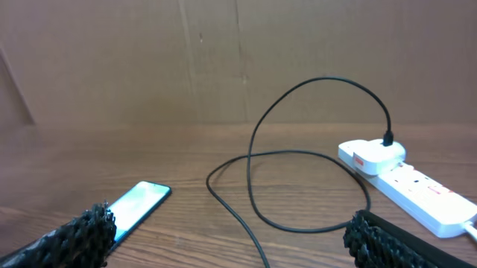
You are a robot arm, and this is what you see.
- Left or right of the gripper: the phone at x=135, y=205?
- left
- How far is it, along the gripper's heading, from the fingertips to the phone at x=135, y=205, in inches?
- 9in
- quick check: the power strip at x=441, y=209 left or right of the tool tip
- right
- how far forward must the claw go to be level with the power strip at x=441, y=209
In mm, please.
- 151mm
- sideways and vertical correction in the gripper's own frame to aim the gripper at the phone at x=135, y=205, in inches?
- left by 6in; down by 8in
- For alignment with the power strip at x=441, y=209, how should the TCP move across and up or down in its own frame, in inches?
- right by 10in; down by 5in
